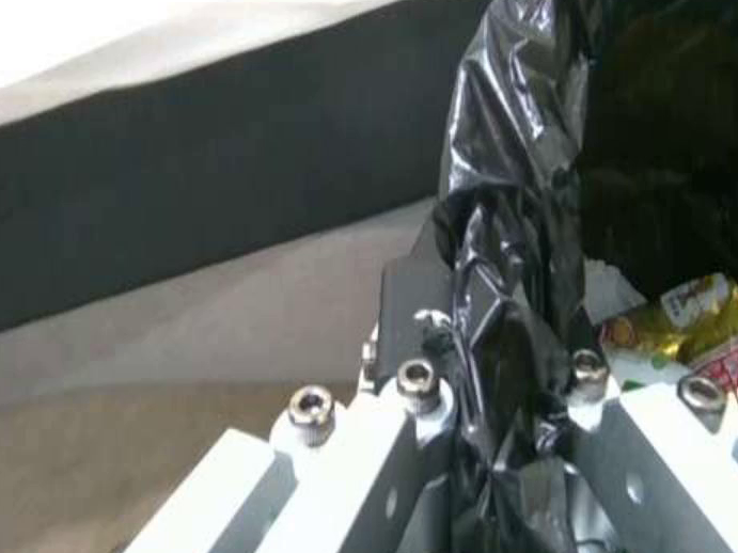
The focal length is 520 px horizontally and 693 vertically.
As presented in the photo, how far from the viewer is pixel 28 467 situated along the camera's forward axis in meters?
0.563

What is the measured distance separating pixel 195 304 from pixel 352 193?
0.193m

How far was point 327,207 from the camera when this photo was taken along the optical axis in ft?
1.246

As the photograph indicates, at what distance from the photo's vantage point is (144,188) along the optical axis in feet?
1.103

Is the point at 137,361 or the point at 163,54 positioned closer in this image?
the point at 163,54

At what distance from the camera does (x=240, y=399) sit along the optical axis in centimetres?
56.2

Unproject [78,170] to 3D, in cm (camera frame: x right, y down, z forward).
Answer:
(-17.1, -4.7, 31.3)

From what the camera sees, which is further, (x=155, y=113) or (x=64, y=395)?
(x=64, y=395)

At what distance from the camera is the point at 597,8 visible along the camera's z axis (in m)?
0.112

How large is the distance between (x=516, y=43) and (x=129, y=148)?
0.271m

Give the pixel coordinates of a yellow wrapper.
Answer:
[728, 346]

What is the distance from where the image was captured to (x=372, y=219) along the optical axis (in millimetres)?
392

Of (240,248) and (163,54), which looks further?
(240,248)

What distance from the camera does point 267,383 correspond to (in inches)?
22.62

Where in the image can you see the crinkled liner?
(516, 185)

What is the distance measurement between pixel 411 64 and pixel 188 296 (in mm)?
269

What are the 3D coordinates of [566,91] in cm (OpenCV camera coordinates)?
(4.1, -2.9, 10.6)

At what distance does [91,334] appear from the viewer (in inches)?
20.66

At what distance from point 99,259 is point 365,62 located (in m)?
0.207
